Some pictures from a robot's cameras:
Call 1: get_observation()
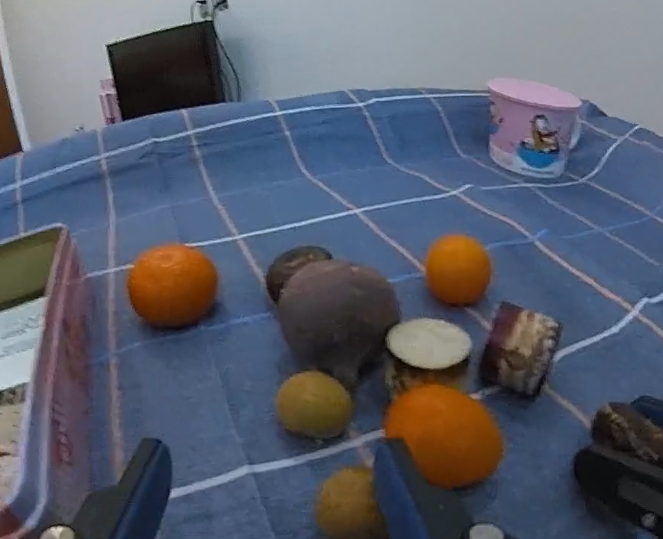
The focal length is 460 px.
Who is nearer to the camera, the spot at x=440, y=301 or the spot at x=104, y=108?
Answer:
spot at x=440, y=301
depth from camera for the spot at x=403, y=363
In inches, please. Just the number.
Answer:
6.2
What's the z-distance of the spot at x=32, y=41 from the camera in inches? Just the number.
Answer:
104.1
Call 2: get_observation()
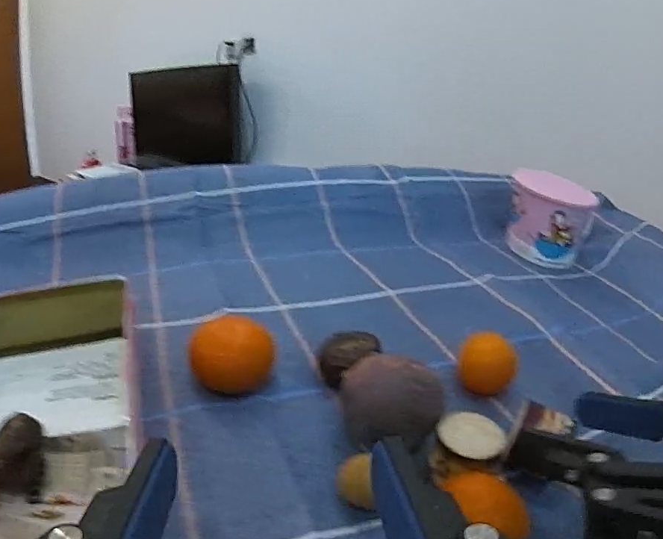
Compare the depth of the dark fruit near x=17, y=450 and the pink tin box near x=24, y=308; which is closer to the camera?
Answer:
dark fruit
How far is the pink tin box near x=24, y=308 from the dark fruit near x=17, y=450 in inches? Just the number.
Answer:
4.8
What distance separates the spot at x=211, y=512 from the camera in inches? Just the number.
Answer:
6.4
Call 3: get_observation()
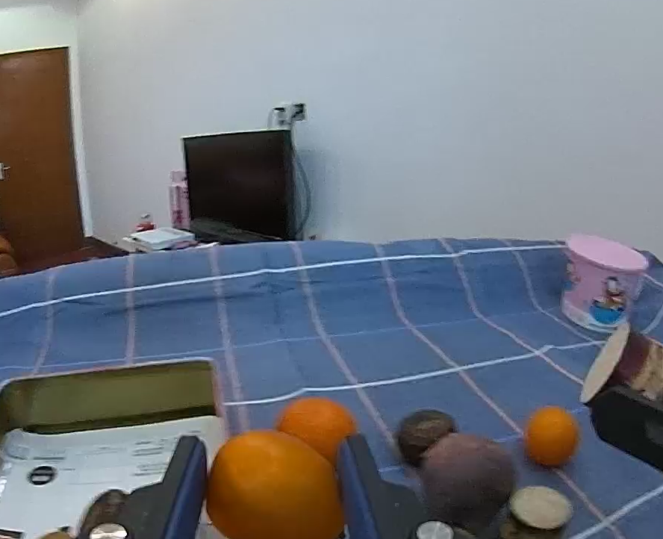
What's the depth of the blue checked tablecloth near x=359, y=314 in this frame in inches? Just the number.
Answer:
17.8
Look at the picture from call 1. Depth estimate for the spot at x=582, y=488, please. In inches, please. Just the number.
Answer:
5.0
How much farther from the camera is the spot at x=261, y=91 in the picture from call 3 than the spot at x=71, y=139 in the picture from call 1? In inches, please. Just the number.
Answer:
58.1
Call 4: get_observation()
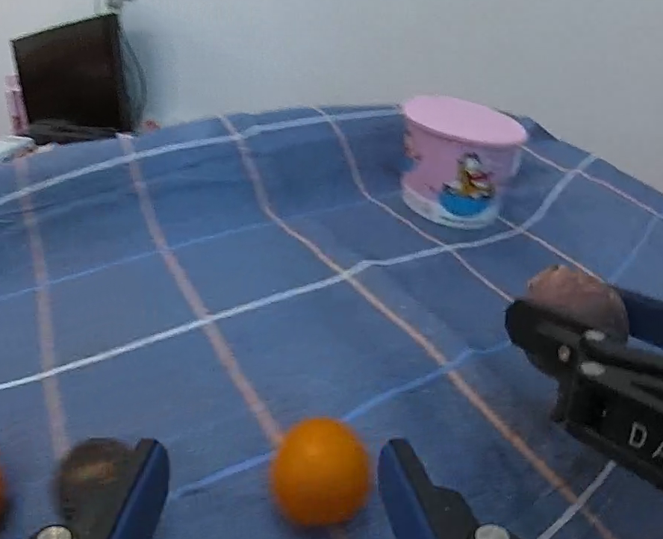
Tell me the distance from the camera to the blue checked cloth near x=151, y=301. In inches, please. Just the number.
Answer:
9.8
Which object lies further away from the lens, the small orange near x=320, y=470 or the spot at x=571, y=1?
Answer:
spot at x=571, y=1
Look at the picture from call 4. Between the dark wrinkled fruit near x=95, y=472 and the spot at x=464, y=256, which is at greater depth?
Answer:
spot at x=464, y=256
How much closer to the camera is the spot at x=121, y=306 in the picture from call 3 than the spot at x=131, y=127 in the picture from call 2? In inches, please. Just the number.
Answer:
65.5
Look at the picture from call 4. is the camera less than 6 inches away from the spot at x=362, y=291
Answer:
no
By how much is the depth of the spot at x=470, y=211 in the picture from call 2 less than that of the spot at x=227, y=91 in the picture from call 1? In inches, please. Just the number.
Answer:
44.1
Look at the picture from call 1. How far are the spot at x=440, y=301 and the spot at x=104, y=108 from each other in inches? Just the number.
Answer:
95.1
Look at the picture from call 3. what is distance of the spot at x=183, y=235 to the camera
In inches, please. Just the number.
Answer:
85.1
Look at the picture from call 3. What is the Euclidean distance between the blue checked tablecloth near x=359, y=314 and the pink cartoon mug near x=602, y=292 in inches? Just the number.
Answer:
10.5
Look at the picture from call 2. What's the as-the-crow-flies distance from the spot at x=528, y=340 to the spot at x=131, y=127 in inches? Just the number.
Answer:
88.2
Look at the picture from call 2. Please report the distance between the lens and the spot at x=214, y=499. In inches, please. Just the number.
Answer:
6.7
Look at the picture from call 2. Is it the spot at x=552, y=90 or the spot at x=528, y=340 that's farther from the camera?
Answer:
spot at x=552, y=90
